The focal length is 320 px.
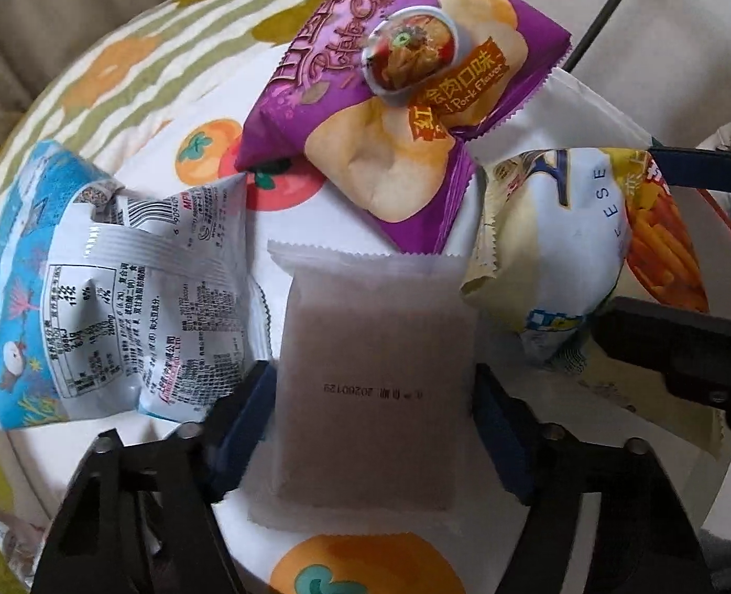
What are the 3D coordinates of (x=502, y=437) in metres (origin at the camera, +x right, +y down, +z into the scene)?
(0.039, 0.040, 0.080)

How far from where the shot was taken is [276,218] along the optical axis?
15.5 centimetres

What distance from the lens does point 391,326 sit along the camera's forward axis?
0.360 feet

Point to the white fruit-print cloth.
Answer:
(478,567)

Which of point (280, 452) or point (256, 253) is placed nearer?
point (280, 452)

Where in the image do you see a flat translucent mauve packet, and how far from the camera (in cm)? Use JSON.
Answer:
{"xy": [373, 362], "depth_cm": 10.7}

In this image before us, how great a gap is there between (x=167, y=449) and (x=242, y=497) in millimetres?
78

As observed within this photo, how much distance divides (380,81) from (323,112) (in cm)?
2.4

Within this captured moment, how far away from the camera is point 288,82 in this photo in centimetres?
10.4

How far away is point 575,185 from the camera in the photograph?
80 millimetres

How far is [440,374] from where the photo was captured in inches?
4.17

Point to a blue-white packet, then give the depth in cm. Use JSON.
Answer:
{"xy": [111, 289], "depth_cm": 8.4}

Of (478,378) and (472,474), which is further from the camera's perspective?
(472,474)

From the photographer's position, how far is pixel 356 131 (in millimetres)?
102

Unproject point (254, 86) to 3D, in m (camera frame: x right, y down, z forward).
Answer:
(-0.077, -0.143, 0.177)

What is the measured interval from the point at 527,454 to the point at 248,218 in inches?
6.14

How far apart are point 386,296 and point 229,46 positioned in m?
0.710

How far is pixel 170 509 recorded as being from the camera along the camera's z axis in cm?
4.7

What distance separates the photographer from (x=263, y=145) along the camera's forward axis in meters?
0.128

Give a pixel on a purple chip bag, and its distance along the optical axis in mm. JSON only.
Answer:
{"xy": [399, 95], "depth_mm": 96}
